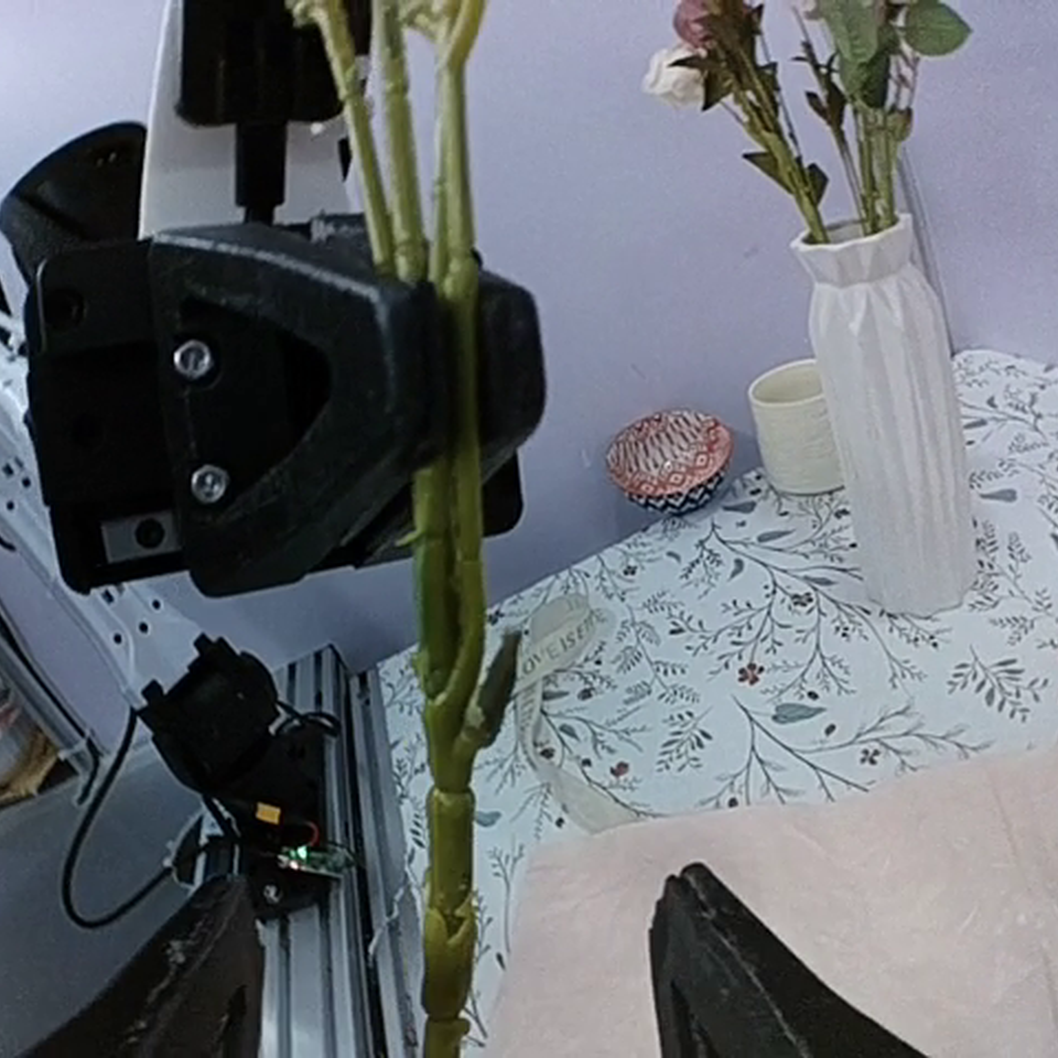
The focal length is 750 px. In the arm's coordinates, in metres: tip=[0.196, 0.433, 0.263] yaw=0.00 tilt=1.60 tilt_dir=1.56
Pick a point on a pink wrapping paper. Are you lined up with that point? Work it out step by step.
Pink wrapping paper: pixel (951, 898)
Where the gripper would land if lowered vertically: (456, 909)
Offset right in the picture ≈ 0.129 m
Offset up in the picture ≈ 0.101 m
Picture right, in the arm's axes = (cos(yaw), sin(yaw)) = (cos(0.00), sin(0.00)) = (1.000, 0.000)
Picture up, in the arm's axes = (-sin(yaw), cos(yaw)) = (0.000, 1.000)
Move = offset right × picture right + offset up × picture up = 0.129 × (1.000, 0.000) + 0.101 × (0.000, 1.000) = (0.129, 0.101) m
Goal = tip + move = (0.196, 0.433) + (0.129, 0.101) = (0.325, 0.534) m
Length of the move = √(0.129² + 0.101²) = 0.164 m
Lined up (within 0.02 m)? 0.164 ≥ 0.02, so no
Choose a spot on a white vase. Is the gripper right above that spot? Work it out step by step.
White vase: pixel (876, 314)
Where the gripper would land if lowered vertically: (456, 909)
Offset right in the picture ≈ 0.222 m
Offset up in the picture ≈ 0.283 m
Picture right, in the arm's axes = (cos(yaw), sin(yaw)) = (cos(0.00), sin(0.00)) = (1.000, 0.000)
Picture up, in the arm's axes = (-sin(yaw), cos(yaw)) = (0.000, 1.000)
Move = offset right × picture right + offset up × picture up = 0.222 × (1.000, 0.000) + 0.283 × (0.000, 1.000) = (0.222, 0.283) m
Goal = tip + move = (0.196, 0.433) + (0.222, 0.283) = (0.418, 0.716) m
Length of the move = √(0.222² + 0.283²) = 0.360 m
Lined up (within 0.02 m)? 0.360 ≥ 0.02, so no
